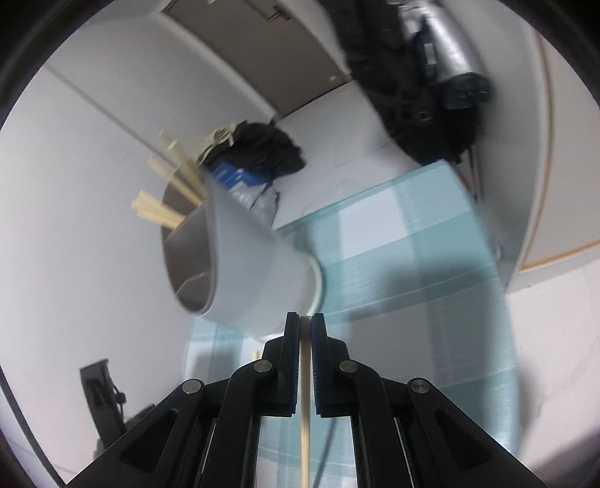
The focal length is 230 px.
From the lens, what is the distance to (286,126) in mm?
1932

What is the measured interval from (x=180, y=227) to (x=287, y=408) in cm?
17.5

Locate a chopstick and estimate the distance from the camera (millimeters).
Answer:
(305, 413), 106 millimeters

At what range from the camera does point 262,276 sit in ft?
0.608

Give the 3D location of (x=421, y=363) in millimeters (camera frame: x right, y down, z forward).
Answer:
(85, 77, 144)

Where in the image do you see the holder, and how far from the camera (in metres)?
(244, 263), 0.172 metres

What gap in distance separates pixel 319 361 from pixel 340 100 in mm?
2041

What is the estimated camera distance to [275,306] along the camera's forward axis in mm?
199

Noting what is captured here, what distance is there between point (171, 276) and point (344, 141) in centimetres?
125.1

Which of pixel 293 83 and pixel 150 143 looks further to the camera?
pixel 293 83

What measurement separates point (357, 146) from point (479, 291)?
1.140 metres

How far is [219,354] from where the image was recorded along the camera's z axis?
0.291m

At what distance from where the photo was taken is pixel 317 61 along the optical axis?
5.199 feet

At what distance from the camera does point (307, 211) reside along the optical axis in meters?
1.054

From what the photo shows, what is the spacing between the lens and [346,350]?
90mm

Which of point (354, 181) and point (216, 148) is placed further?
point (216, 148)

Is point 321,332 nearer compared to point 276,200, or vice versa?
point 321,332

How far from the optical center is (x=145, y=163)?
0.969 meters

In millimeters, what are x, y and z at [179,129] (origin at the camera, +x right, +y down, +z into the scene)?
(-842, -865, 1184)
